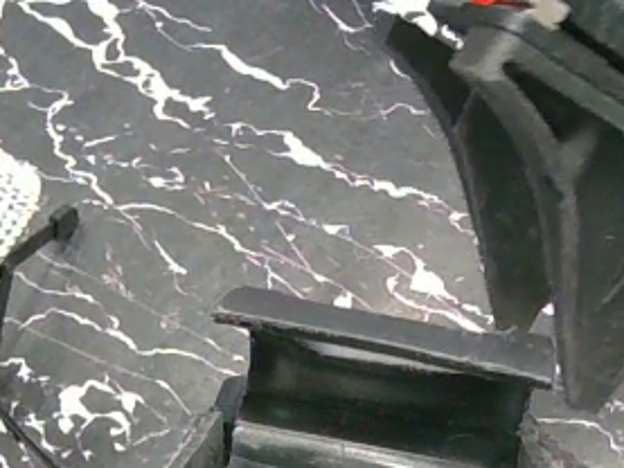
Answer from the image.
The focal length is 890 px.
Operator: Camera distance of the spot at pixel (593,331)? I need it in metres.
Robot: Its depth is about 0.253 metres.
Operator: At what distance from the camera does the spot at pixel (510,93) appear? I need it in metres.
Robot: The spot at pixel (510,93) sits about 0.214 metres away.
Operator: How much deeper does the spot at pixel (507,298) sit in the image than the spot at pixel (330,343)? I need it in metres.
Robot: Roughly 0.183 metres.
